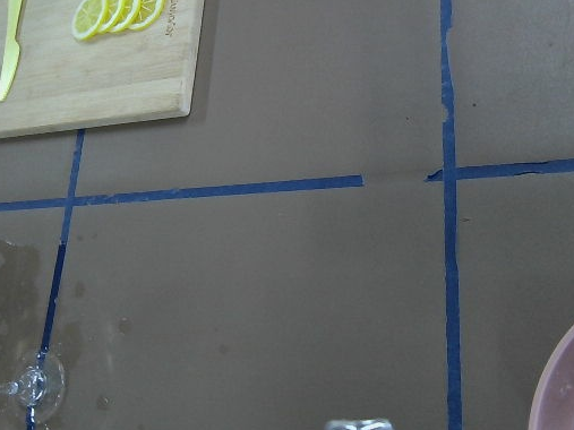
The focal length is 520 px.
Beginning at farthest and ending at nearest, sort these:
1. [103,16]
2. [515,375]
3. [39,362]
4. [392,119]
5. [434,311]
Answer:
[103,16] > [39,362] > [392,119] > [434,311] > [515,375]

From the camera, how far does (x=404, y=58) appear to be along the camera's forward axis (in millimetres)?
452

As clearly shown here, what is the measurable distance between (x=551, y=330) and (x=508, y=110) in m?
0.171

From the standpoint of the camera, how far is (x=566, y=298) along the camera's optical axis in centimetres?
35.8

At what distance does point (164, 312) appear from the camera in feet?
1.612

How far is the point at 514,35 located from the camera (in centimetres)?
41.6

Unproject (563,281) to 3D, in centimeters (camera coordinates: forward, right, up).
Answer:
(36.1, 19.5, -4.7)

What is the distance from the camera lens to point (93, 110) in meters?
0.570

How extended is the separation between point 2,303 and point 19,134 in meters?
0.193

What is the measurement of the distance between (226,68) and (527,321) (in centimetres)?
36.2

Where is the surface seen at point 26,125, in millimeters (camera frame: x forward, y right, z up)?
(607, -294, 102)

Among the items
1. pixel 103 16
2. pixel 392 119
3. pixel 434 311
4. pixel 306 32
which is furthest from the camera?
pixel 103 16

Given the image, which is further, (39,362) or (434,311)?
(39,362)

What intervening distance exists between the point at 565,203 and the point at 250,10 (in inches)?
13.95

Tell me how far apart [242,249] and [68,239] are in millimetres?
207

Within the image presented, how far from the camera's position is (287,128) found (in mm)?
485

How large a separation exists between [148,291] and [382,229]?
23.0 centimetres

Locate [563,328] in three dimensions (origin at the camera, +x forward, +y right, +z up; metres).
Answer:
(0.355, 0.191, -0.079)

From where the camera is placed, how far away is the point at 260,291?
45.7 cm

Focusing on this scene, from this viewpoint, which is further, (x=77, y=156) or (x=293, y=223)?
(x=77, y=156)

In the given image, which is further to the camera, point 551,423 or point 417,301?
point 417,301

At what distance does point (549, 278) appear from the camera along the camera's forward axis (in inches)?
14.39

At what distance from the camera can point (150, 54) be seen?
55.4cm
